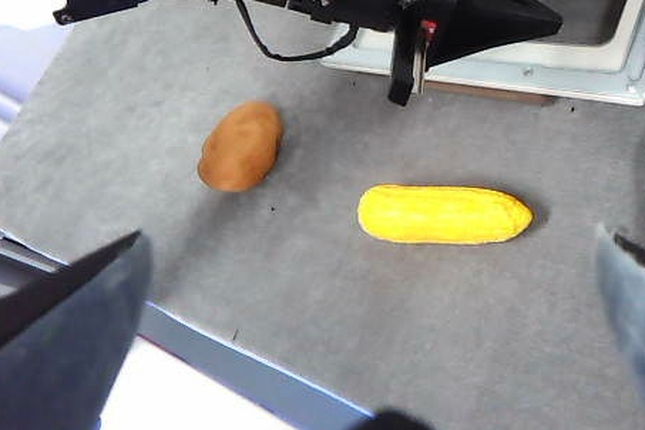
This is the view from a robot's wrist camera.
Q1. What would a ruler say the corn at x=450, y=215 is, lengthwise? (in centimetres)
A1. 13.0 cm end to end.

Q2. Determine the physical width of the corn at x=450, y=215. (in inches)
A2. About 1.6 in, judging by the image.

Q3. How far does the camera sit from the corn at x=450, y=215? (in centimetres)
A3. 45.2 cm or so.

